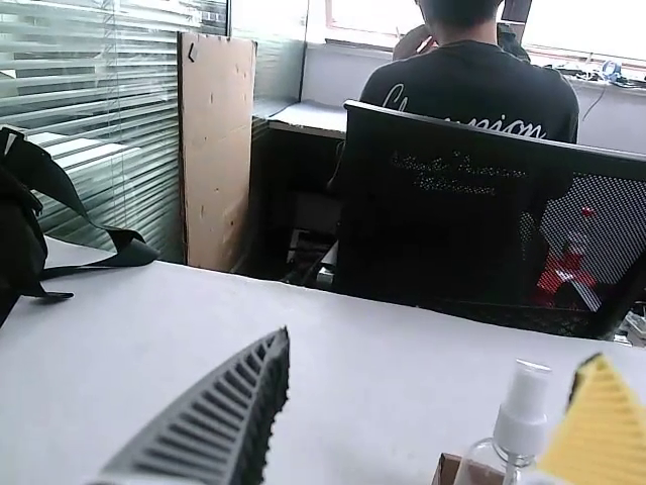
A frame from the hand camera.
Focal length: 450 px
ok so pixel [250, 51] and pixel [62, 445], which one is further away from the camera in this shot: Pixel [250, 51].
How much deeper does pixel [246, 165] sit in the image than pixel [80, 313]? 100.4 centimeters.
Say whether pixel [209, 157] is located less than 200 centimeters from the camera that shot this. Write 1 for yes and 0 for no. 1
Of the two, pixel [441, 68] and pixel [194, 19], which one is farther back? Pixel [194, 19].
